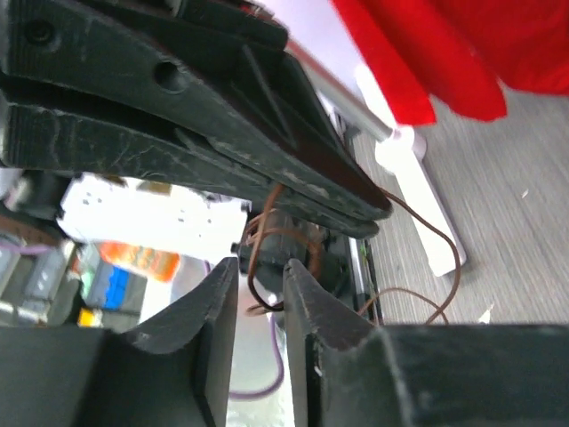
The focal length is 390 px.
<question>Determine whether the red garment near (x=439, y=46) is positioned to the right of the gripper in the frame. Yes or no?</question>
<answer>yes</answer>
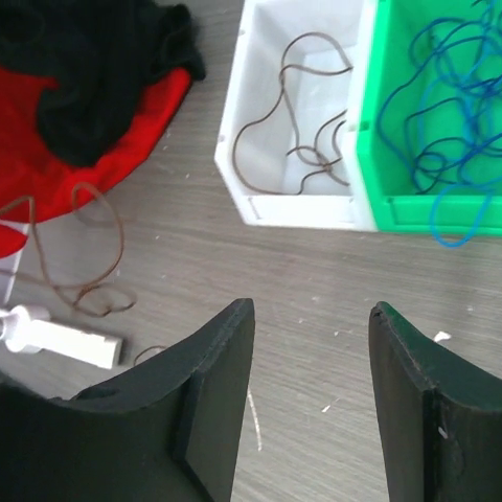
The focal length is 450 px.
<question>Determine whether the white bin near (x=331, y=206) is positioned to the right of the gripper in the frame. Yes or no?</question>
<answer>yes</answer>
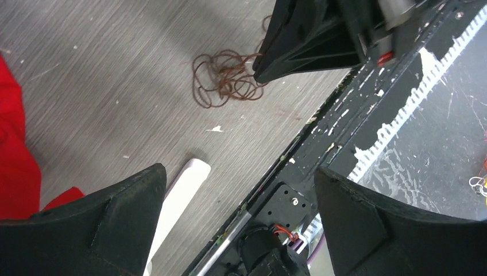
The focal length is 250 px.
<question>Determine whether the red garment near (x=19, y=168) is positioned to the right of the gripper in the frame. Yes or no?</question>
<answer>no</answer>
